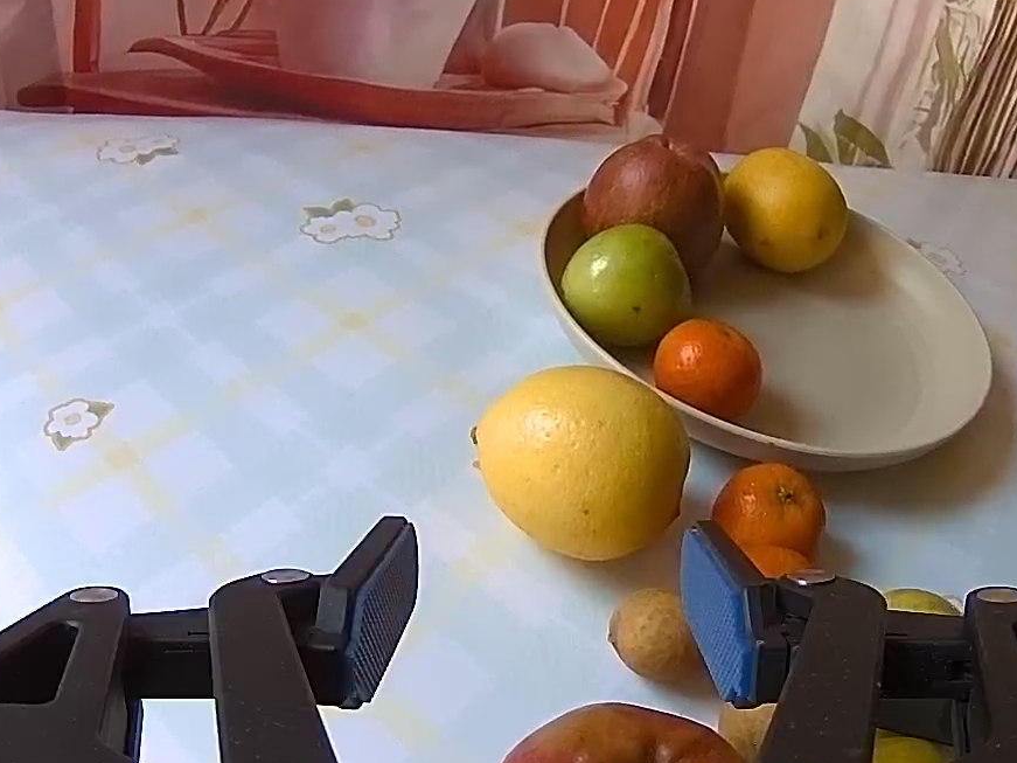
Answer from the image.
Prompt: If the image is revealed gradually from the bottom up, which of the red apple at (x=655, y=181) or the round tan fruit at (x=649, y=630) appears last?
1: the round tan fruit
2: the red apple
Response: 2

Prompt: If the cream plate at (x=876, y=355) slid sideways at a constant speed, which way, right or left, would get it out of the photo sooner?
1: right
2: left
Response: 1

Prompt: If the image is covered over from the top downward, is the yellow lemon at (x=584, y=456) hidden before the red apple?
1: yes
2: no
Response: 2

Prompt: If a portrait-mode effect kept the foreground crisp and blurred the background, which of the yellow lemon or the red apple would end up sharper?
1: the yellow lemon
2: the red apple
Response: 1

